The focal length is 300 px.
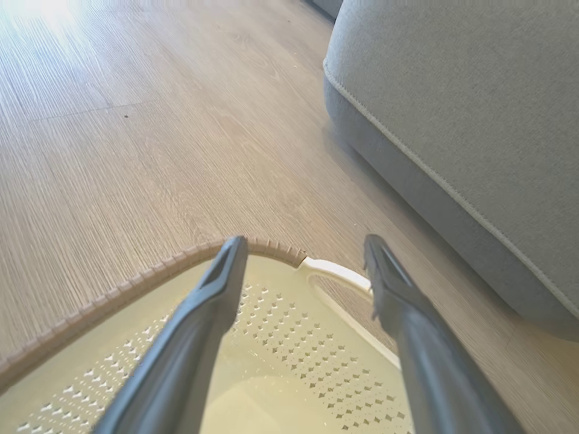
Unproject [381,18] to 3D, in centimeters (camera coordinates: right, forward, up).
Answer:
(11.6, 35.2, 25.3)

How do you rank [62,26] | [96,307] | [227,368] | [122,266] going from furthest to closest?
[62,26] → [122,266] → [227,368] → [96,307]

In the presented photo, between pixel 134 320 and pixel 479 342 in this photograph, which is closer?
pixel 134 320

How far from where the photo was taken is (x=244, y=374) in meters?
0.287

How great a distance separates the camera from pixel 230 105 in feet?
1.762

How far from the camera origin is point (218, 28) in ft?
2.260

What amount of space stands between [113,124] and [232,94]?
0.694 feet

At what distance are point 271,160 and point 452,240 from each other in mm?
307

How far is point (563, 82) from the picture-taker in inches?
9.62

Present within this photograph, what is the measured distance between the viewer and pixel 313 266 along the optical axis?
20.4 centimetres

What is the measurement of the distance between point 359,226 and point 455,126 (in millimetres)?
195

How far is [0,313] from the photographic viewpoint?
27.8 centimetres

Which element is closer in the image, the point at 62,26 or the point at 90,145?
the point at 90,145

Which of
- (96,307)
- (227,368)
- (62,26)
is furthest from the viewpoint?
(62,26)

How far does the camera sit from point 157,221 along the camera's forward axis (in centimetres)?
37.1

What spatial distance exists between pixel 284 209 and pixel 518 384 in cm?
40.1

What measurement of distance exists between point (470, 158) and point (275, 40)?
61.6 centimetres

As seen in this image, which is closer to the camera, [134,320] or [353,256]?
[134,320]

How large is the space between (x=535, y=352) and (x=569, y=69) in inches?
15.48

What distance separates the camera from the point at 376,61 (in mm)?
377

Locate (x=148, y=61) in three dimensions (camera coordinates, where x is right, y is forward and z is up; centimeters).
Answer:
(-25.8, 54.4, 28.6)

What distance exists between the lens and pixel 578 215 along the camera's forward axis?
0.270 meters

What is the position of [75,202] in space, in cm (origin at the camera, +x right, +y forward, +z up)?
(-24.8, 35.6, 1.8)
